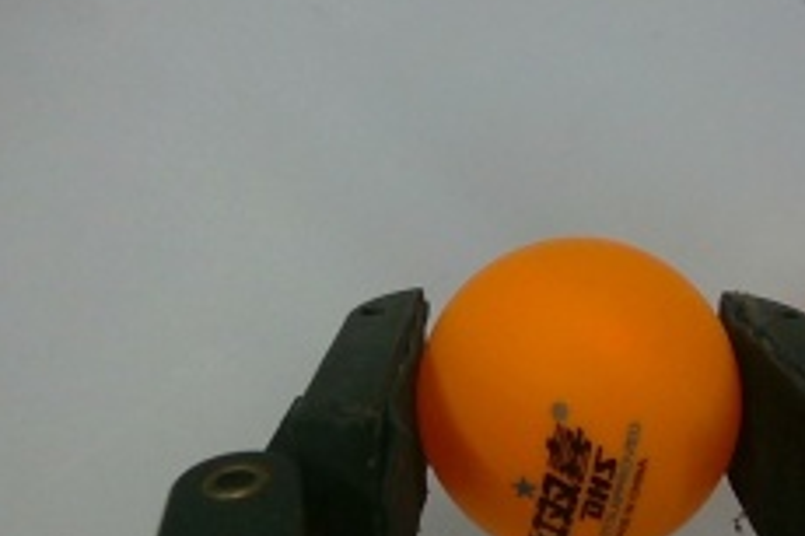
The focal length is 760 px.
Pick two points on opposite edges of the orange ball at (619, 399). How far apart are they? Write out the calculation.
True size ≈ 3.3 cm
Opposite edges: (418, 399), (740, 399)
Size in pixels = 740 - 418 = 322 px
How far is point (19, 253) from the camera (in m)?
0.174
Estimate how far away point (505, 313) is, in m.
0.072
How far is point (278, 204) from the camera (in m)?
0.180
